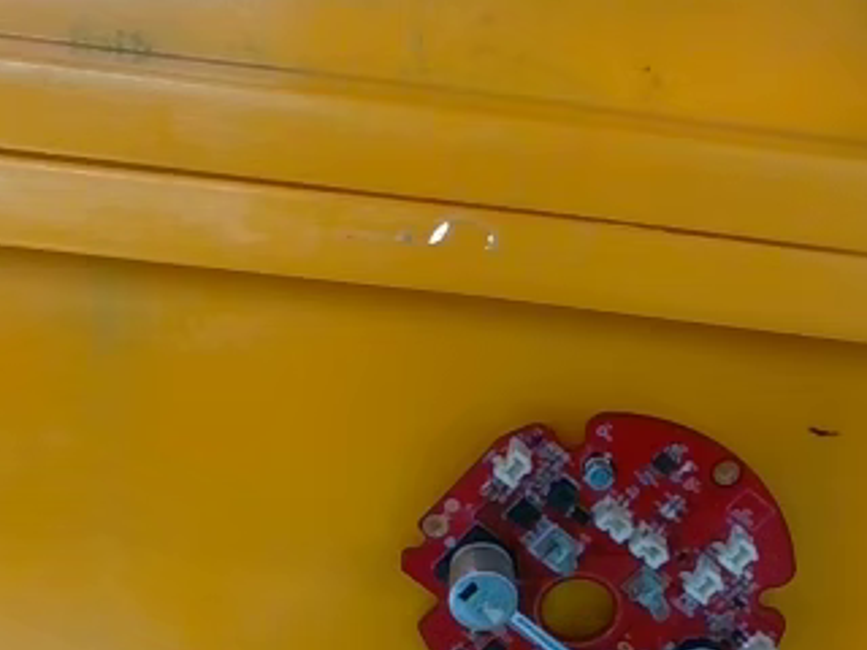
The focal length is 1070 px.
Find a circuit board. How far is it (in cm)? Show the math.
Pixel: (675, 534)
Edges: (411, 548), (760, 593)
Apparent size = √((760 - 411)² + (593 - 548)²) = 352 px
Actual size ≈ 8.6 cm
Depth = focal length · actual size / apparent size = 1070 · 8.6 / 352 = 26.1 cm
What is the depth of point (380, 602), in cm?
27.1
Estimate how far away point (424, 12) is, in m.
0.233
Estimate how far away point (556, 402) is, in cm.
25.7
